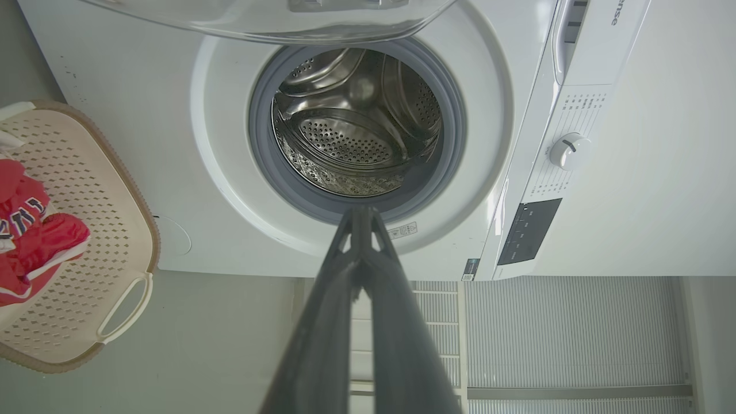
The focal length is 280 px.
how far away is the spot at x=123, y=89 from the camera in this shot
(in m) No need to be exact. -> 0.41 meters
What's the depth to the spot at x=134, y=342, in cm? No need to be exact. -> 61 centimeters
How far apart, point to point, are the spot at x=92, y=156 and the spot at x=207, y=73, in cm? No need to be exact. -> 20 centimeters
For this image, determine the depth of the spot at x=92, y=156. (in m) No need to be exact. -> 0.39 meters
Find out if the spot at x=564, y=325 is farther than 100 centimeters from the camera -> Yes
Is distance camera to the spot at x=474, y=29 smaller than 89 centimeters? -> Yes
